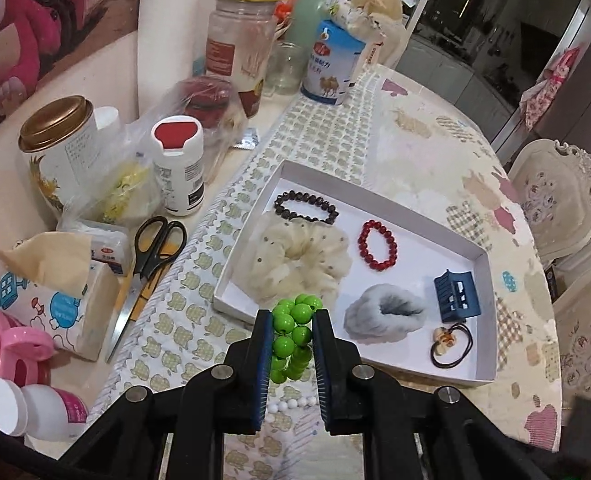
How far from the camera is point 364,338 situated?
277 mm

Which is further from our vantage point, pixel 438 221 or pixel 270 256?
pixel 438 221

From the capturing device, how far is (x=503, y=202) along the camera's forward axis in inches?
21.07

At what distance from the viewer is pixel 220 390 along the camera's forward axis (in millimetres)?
68

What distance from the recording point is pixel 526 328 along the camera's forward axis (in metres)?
0.342

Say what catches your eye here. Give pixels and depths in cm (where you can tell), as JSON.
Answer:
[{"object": "grey fluffy scrunchie", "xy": [385, 314], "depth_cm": 24.8}, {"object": "green bead bracelet", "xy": [294, 328]}, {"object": "white pearl string", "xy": [289, 406]}, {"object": "charm hair tie", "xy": [451, 344]}, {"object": "tissue pack", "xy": [61, 296], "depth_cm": 17.8}, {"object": "white tray", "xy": [380, 207], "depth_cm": 37.1}]

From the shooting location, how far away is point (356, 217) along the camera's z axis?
37.0 centimetres

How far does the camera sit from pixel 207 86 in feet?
1.051

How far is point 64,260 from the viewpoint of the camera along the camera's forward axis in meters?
0.176

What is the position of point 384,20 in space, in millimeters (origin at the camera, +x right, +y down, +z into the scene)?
(157, -388, 366)

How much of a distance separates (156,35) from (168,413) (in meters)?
0.398

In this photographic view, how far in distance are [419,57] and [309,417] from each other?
3.489 meters

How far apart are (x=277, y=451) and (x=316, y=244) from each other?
0.687ft

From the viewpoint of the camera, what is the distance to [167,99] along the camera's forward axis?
0.284m

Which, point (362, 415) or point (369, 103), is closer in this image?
point (362, 415)

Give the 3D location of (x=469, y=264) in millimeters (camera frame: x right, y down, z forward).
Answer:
(273, 37, 381)

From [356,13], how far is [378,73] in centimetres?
45.3
